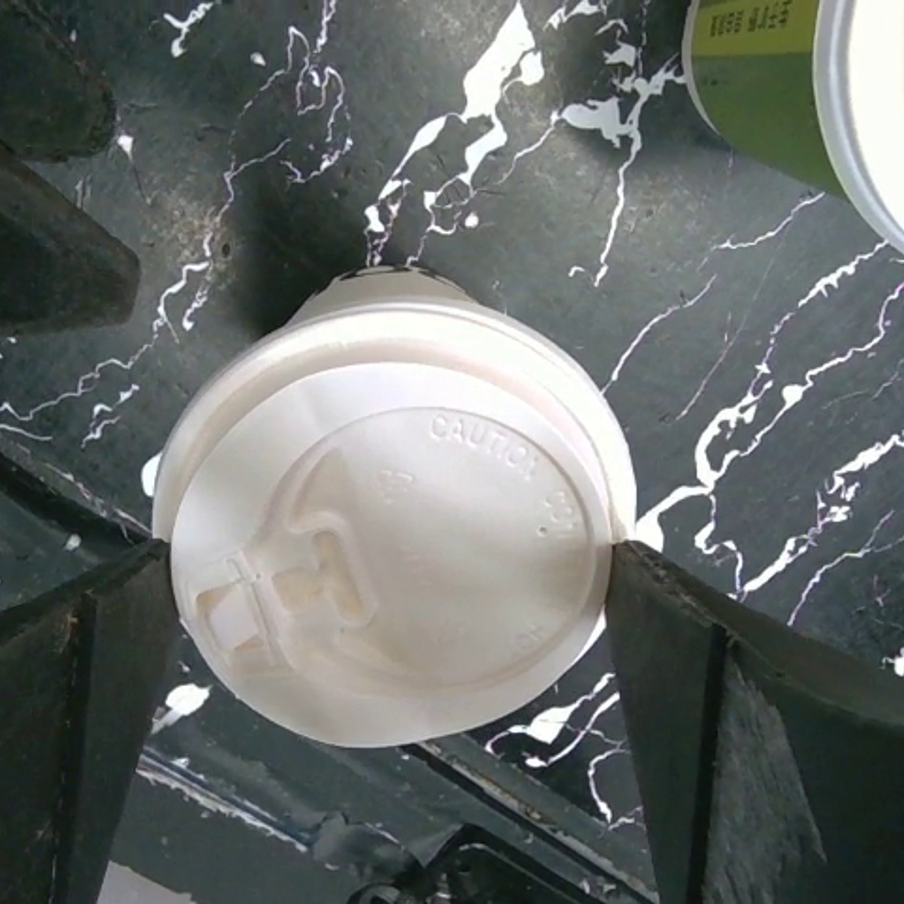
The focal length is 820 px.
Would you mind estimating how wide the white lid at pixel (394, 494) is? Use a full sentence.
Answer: A grasp on the white lid at pixel (394, 494) requires a jaw opening of about 83 millimeters.
